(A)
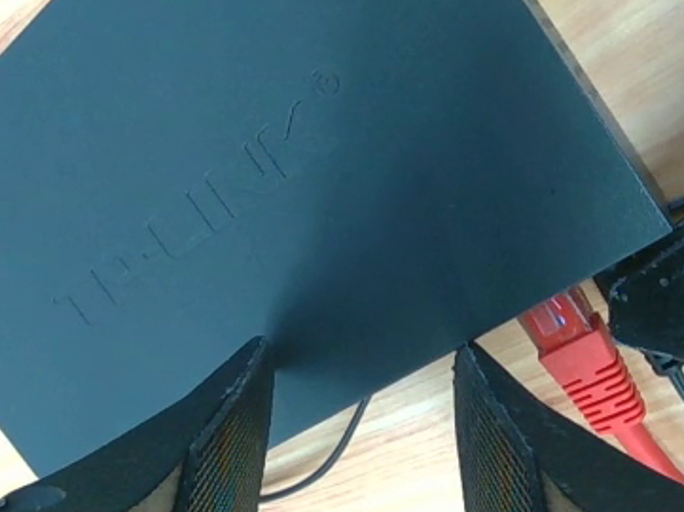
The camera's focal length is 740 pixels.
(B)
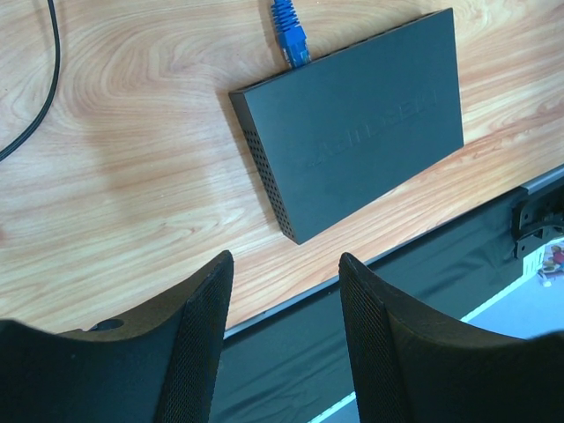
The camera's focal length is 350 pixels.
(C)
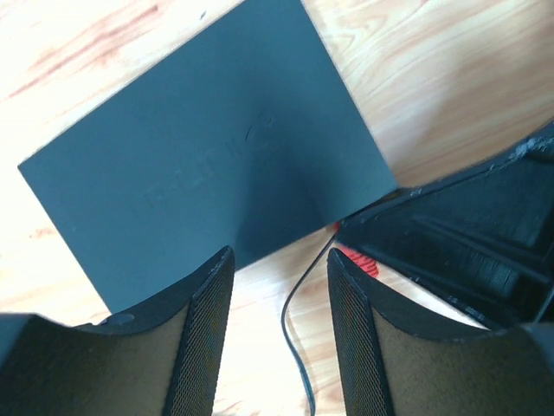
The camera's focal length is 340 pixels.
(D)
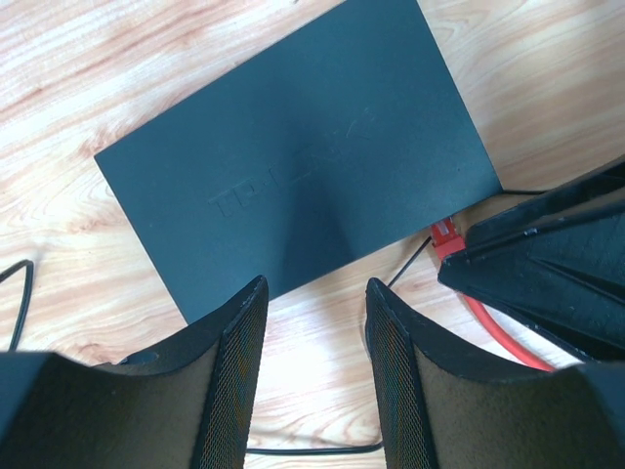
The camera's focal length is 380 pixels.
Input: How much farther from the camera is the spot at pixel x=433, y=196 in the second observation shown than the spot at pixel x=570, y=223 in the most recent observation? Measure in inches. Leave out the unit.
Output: 7.4
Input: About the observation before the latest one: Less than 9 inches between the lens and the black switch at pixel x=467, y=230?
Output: yes
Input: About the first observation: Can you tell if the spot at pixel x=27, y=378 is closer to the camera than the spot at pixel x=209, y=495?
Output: no
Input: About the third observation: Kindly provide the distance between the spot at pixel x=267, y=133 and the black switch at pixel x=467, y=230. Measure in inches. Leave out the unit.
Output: 3.4
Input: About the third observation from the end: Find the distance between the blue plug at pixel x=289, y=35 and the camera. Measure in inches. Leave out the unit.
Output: 7.4
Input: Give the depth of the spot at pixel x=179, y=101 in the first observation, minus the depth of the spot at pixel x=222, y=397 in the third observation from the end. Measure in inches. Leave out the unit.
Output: -4.5
